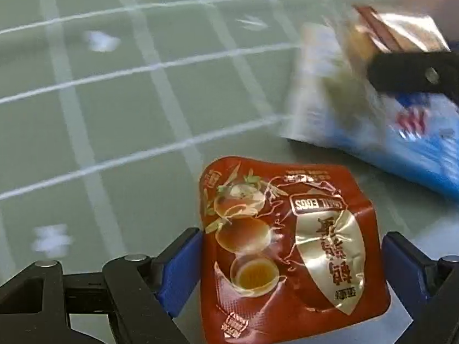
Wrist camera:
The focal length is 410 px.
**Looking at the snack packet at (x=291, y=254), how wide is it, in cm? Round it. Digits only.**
6

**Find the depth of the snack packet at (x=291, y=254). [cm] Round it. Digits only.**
13

